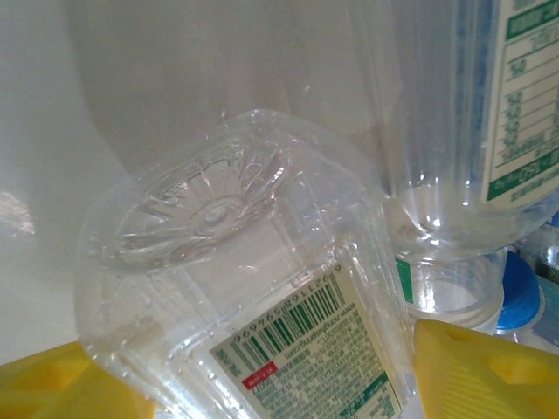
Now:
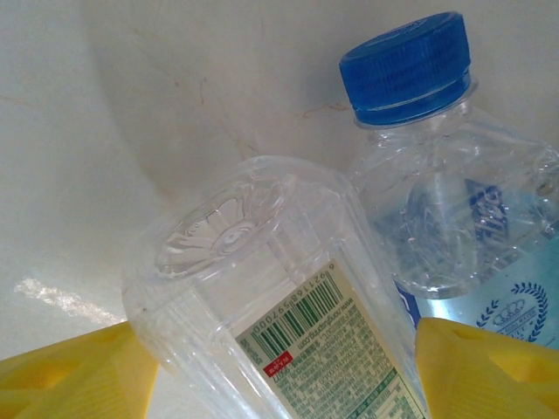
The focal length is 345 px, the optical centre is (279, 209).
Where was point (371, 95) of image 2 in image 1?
moved
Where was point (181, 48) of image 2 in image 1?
out of view
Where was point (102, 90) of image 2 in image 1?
out of view
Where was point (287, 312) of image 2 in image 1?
moved
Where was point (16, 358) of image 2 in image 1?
on the gripper
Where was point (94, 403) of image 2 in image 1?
on the gripper
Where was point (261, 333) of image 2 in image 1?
moved
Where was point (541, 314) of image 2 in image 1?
out of view
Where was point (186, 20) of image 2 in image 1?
out of view
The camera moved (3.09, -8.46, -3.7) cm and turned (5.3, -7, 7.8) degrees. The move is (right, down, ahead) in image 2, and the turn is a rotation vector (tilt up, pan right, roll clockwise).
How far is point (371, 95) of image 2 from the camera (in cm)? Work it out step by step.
In image 1: it moved, so can't triangulate
Estimated depth ≈ 8.4 cm
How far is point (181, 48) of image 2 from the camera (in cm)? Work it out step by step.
In image 1: out of view, so can't triangulate
Estimated depth ≈ 9.9 cm
